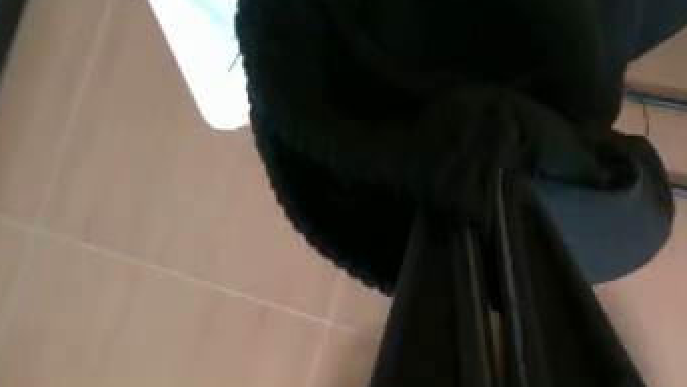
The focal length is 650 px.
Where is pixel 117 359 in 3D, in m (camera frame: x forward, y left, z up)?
(1.509, 0.499, -0.369)

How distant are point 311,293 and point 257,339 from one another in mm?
154

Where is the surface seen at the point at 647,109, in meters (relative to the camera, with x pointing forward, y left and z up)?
(1.191, -0.579, 0.164)

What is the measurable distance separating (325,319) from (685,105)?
831 mm

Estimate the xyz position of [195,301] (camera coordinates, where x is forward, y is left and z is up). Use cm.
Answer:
(149.4, 32.5, -23.9)

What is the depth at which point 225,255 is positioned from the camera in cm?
150.0

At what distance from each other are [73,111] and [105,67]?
5.31 inches

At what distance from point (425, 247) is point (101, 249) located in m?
1.610

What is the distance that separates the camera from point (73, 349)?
5.080 feet

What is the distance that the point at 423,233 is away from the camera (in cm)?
10.4

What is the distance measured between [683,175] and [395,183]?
1.204 metres

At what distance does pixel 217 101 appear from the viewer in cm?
64.5

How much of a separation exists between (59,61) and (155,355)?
2.651 feet

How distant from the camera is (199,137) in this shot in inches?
62.78

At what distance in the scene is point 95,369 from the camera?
4.984 feet

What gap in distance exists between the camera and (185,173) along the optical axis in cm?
158.6

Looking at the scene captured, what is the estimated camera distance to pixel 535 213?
4.03 inches

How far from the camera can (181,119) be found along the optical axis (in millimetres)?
1623
